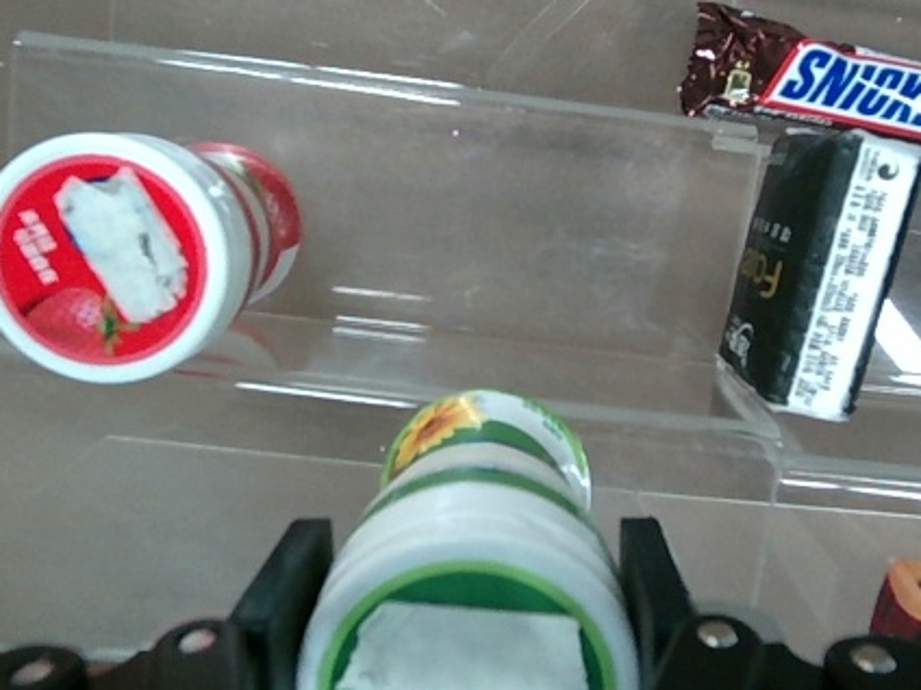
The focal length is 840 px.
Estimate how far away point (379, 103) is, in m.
0.34
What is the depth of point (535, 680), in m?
0.12
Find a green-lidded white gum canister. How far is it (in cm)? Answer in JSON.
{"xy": [494, 417], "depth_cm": 18.9}
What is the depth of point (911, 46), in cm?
35.0
